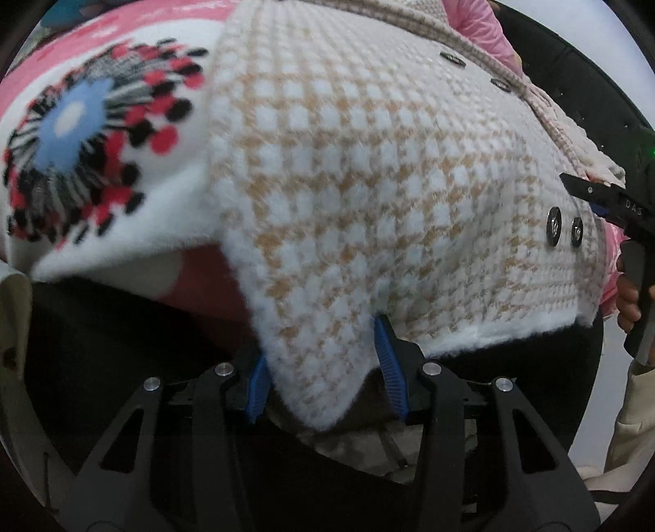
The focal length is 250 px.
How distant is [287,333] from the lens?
0.292 ft

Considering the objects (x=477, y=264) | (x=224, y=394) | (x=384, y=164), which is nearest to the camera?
(x=224, y=394)

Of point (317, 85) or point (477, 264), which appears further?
point (477, 264)

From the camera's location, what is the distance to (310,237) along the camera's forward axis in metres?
0.089

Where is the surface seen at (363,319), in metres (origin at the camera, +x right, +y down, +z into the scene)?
(0.015, 0.024, 0.114)

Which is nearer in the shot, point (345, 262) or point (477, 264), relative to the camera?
point (345, 262)

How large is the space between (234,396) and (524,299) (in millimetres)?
184

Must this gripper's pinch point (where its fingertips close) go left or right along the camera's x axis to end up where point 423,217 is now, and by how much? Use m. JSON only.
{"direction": "right", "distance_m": 0.041}

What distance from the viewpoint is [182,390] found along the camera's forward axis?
68 millimetres

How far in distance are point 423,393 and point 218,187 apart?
0.093 metres

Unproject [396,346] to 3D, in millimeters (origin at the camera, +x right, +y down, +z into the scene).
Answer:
(25, 31, 91)

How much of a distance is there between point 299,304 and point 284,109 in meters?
0.070

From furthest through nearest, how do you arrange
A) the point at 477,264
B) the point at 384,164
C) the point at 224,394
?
the point at 477,264, the point at 384,164, the point at 224,394

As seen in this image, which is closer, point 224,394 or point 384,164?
point 224,394

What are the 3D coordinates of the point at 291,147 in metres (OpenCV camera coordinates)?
(-0.013, -0.040, 0.077)

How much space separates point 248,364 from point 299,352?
20mm

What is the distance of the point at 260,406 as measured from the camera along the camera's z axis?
0.240ft

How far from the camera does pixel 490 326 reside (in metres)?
0.144

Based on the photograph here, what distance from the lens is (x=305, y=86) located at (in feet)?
0.251

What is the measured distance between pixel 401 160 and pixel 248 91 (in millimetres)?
66

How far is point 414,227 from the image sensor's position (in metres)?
0.105

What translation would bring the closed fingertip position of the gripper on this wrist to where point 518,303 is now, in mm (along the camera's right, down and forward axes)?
(133, -9, 10)

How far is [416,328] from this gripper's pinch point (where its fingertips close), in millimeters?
48

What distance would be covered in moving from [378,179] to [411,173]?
1.6 centimetres

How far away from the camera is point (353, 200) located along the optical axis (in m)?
0.094

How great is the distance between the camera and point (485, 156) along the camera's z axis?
10.6cm
